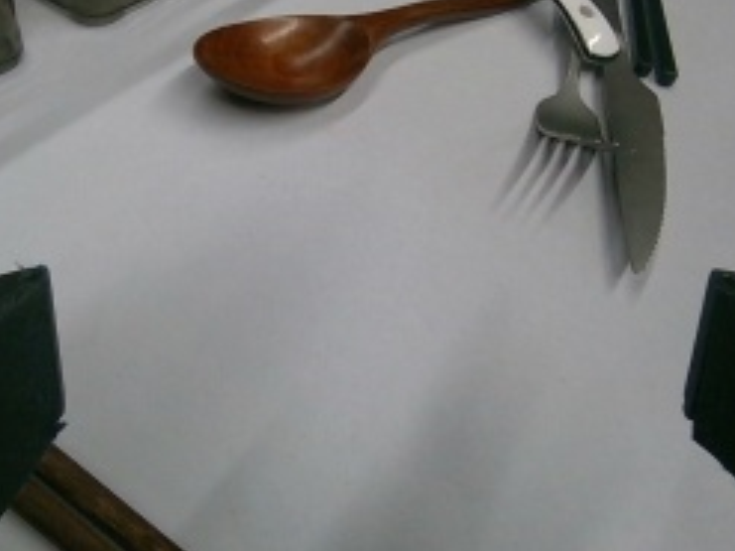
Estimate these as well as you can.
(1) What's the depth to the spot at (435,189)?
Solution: Close to 200 mm.
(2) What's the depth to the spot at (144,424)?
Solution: Close to 139 mm.
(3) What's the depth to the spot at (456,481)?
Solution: Close to 146 mm.
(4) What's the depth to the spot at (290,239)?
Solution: Close to 177 mm.
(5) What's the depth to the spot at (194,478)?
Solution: Close to 134 mm.
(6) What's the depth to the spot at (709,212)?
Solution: Close to 219 mm.
